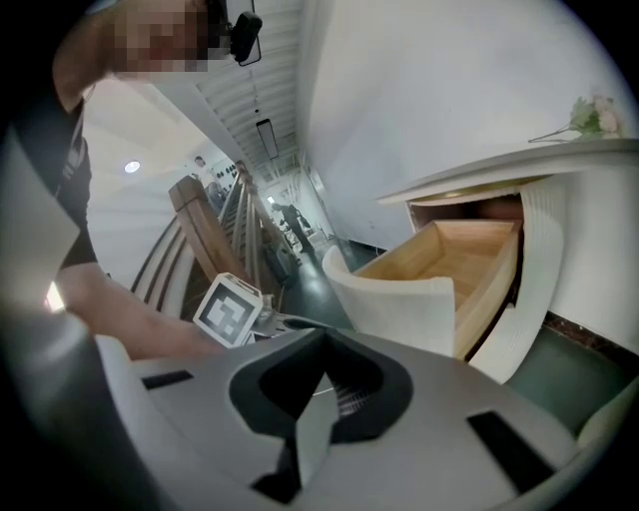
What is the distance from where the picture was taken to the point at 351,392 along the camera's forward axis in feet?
0.236

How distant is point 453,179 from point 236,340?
0.300m

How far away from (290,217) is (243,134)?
2.246m

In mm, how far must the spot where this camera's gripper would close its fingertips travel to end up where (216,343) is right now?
134

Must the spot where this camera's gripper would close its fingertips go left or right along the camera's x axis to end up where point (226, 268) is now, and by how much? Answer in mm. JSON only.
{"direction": "left", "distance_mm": 516}

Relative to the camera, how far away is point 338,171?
186.1 centimetres

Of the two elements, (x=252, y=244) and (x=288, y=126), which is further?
(x=288, y=126)

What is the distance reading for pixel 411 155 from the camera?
728 mm

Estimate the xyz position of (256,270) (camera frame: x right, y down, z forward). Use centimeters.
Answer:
(-61.9, 15.8, 131.8)

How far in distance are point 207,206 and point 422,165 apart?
1.265 m

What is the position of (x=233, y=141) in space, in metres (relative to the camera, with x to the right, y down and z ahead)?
(-1.449, -1.821, 1.871)

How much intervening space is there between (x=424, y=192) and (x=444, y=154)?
0.696 meters

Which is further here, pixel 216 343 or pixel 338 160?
pixel 338 160

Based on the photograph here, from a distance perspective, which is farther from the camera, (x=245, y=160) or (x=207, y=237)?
(x=245, y=160)

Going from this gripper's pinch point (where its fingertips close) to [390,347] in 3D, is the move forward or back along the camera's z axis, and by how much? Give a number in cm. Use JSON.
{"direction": "back", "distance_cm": 3.6}

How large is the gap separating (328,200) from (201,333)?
3.151 metres

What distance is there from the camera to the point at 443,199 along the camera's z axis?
9.05 inches

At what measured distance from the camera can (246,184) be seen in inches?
93.06

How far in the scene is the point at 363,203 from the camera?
166.7 cm

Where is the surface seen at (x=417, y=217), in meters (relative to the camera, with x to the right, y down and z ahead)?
(0.249, -0.097, 0.352)

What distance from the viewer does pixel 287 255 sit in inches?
99.72

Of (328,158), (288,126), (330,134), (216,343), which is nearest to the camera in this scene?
(216,343)

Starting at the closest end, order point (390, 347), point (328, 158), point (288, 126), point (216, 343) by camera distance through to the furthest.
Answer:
point (390, 347) → point (216, 343) → point (328, 158) → point (288, 126)

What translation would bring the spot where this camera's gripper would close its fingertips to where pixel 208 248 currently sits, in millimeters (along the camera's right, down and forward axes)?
(-607, -85, 583)

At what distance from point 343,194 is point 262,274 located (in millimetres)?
1566

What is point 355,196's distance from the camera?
1769 mm

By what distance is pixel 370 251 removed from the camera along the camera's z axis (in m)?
2.190
